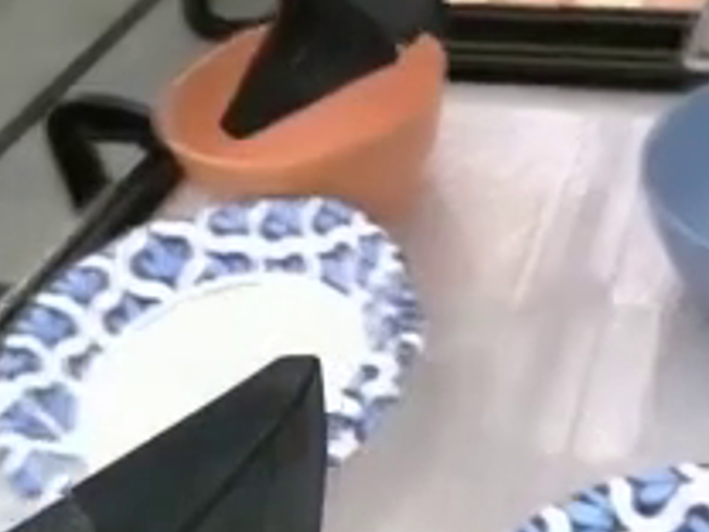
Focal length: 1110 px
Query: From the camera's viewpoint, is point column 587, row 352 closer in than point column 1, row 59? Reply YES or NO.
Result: YES
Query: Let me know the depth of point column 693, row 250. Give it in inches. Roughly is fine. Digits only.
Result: 18
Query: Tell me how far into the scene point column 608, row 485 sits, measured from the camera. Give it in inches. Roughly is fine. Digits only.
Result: 16
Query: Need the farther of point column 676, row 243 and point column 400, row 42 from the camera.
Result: point column 676, row 243
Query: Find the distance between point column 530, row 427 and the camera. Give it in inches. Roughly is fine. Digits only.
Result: 19
